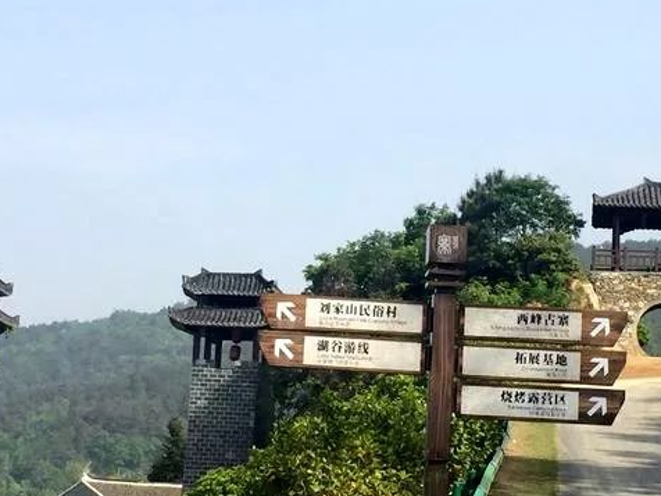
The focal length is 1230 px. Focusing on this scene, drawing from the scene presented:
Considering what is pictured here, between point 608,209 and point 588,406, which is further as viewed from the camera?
point 608,209

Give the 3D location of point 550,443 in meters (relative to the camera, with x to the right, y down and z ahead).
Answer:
(5.06, 4.50, 28.05)

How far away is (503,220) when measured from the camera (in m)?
58.1

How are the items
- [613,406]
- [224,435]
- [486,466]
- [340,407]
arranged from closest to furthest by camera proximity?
[613,406]
[486,466]
[340,407]
[224,435]

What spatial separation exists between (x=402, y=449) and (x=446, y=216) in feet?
131

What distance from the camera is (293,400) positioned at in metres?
48.5

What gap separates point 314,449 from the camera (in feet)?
60.9

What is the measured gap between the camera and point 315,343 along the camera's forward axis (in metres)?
8.50

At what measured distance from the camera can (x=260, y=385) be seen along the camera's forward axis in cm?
4971

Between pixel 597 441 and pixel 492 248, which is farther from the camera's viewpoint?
pixel 492 248

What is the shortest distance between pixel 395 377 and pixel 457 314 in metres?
18.5

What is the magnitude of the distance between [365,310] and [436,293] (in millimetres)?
507

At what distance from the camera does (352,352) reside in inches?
334

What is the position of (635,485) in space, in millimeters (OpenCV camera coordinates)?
(5492, 4281, 21936)

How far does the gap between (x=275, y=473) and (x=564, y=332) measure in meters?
9.70

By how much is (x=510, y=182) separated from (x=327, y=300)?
51245 millimetres

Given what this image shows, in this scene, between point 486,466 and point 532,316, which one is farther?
point 486,466

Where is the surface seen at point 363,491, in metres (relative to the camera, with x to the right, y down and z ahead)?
(0.29, 2.18, 11.01)

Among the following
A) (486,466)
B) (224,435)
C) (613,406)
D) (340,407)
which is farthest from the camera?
(224,435)

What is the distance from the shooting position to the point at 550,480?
22.5 m

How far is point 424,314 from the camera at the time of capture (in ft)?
28.1

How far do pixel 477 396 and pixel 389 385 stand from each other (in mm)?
18620

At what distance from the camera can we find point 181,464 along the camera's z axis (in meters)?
75.3
